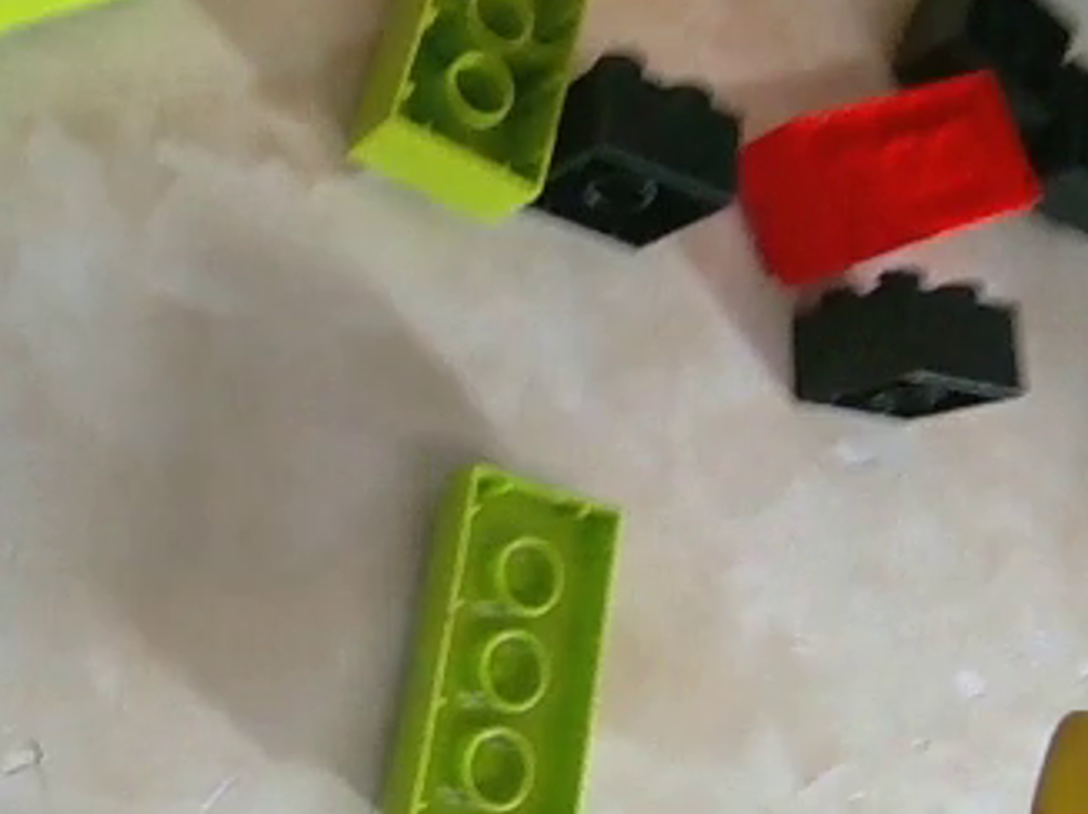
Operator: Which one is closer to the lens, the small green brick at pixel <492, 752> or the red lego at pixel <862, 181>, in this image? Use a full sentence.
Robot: Of the small green brick at pixel <492, 752> and the red lego at pixel <862, 181>, nearest the camera position is the small green brick.
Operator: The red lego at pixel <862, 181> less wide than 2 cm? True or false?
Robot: false
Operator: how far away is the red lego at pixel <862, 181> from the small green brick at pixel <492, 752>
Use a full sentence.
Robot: The segment joining the small green brick at pixel <492, 752> and the red lego at pixel <862, 181> has a length of 13.8 cm.
